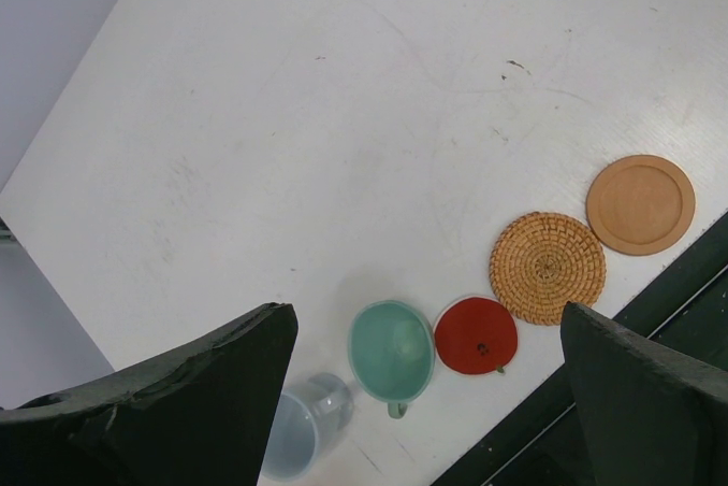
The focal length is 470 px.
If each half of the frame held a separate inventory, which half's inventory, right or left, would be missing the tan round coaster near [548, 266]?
Left

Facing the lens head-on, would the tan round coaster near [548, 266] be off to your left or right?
Left

